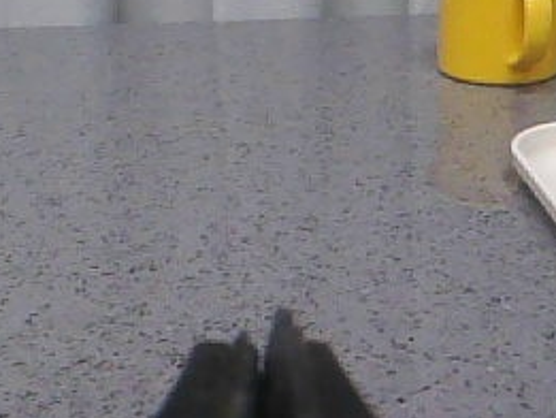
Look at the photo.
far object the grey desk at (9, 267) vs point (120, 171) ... Point (120, 171)
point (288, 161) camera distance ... 18.1 inches
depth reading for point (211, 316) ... 13.0 inches
